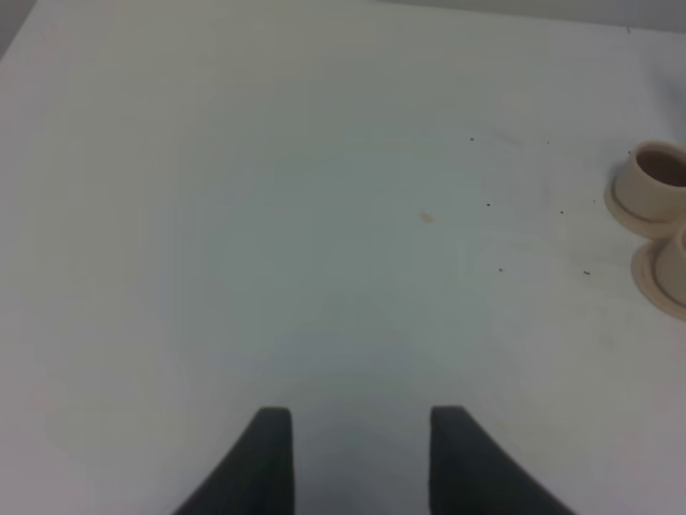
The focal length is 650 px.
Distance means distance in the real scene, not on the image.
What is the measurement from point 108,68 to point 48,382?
21.7 cm

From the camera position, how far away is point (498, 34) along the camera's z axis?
0.469 metres

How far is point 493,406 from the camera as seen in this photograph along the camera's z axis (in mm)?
293

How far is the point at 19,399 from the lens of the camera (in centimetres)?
28.3

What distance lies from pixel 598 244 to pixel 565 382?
0.089m

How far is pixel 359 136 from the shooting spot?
15.49 inches

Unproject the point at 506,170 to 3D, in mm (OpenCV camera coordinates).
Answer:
(97, -49, 383)

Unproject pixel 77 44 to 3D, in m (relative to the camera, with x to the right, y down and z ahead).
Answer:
(-0.172, -0.137, 0.430)

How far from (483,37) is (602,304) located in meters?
0.228

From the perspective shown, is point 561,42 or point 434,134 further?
point 561,42

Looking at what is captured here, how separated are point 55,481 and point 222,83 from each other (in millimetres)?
253

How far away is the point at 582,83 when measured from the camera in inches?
17.31

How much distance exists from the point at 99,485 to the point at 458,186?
0.777ft

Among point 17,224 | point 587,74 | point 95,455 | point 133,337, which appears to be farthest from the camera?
point 587,74

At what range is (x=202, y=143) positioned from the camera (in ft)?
1.252

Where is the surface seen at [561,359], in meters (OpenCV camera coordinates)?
(0.103, 0.050, 0.309)

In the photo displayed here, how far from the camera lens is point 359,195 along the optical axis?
0.364 metres

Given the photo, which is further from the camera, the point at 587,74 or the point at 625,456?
the point at 587,74

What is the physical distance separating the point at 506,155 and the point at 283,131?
0.441 ft

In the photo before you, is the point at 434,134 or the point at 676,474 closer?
the point at 676,474

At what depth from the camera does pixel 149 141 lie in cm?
38.0

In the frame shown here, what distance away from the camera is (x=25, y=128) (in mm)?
381

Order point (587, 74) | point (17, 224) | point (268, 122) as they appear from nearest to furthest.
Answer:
point (17, 224)
point (268, 122)
point (587, 74)
